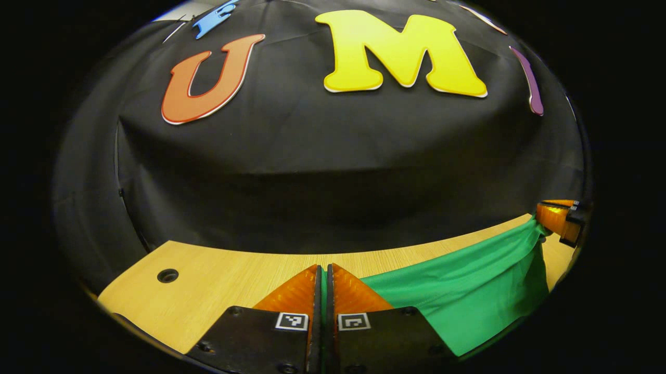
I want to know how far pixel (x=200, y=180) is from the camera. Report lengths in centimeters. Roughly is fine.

around 32 cm

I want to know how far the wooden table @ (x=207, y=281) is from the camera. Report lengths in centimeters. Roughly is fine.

around 21 cm

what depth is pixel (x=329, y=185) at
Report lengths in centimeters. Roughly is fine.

around 33 cm

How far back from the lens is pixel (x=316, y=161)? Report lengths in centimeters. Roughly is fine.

around 30 cm

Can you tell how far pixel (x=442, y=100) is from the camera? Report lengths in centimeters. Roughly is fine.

around 25 cm

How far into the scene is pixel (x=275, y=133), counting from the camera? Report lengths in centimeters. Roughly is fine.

around 29 cm

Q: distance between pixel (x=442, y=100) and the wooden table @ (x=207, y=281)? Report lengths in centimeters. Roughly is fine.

around 65 cm

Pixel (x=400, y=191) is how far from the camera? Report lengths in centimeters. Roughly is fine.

around 33 cm

